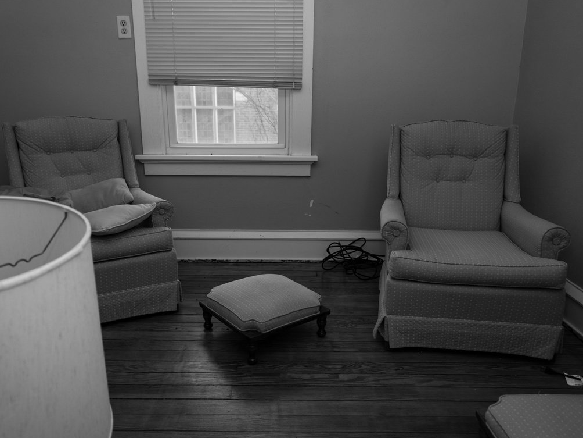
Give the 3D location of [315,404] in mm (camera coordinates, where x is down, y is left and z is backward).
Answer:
(720, -93, -1884)

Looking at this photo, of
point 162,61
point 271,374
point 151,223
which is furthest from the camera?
point 162,61

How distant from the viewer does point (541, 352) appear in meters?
2.19

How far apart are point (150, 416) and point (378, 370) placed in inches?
38.2

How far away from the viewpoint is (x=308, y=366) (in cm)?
213

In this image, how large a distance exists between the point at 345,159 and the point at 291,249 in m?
0.72

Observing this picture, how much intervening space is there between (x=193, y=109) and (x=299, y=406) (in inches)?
83.0

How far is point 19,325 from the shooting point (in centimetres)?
46

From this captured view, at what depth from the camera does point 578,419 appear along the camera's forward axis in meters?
1.39

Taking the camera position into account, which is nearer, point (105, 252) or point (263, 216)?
point (105, 252)

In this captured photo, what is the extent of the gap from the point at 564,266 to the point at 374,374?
93 cm

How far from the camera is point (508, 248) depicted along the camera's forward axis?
2.34 meters

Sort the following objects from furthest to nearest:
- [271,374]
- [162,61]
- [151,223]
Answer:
1. [162,61]
2. [151,223]
3. [271,374]

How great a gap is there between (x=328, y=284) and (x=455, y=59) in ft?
5.40

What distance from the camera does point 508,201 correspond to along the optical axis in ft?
9.02

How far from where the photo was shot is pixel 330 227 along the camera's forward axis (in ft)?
11.2

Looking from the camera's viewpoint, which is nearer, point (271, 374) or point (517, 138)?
point (271, 374)

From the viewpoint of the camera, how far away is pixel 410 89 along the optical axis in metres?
3.20

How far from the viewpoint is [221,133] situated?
328 centimetres

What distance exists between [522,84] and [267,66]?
1.62m

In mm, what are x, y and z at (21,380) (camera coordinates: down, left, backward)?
(159, 267, -472)

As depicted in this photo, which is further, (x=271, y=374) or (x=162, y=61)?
(x=162, y=61)

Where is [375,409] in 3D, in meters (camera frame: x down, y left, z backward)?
(0.73, -0.32, -1.86)
